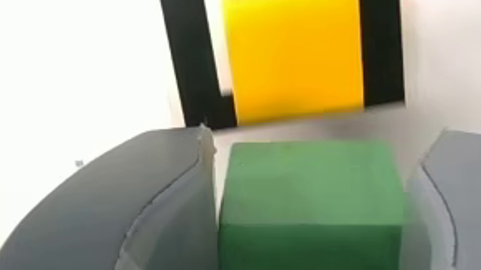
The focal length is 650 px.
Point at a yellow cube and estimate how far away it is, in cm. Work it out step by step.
Pixel: (292, 22)
Endpoints: (227, 47), (359, 30)
Size in the image = √((359 - 227)² + (47 - 30)²) = 133 px
Real size ≈ 3.9 cm
Depth = focal length × real size / size in the image = 650 × 3.9 / 133 = 19.1 cm
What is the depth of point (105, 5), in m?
0.270
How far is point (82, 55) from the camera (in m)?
0.279
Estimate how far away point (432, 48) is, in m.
0.273
